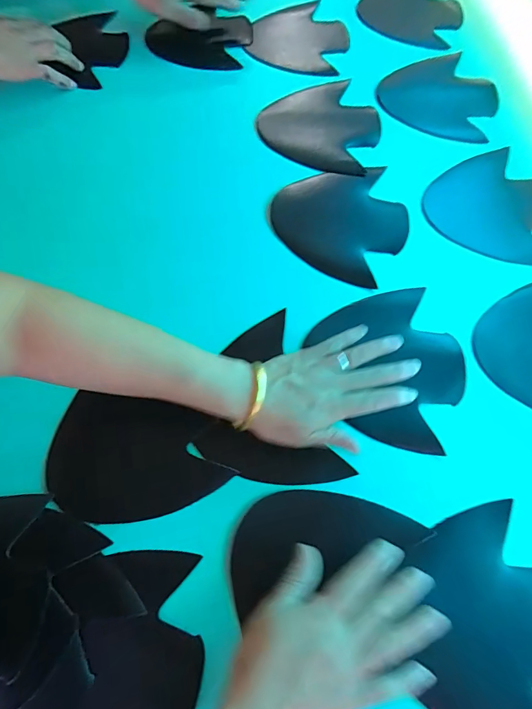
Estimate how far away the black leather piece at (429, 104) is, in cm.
64.1
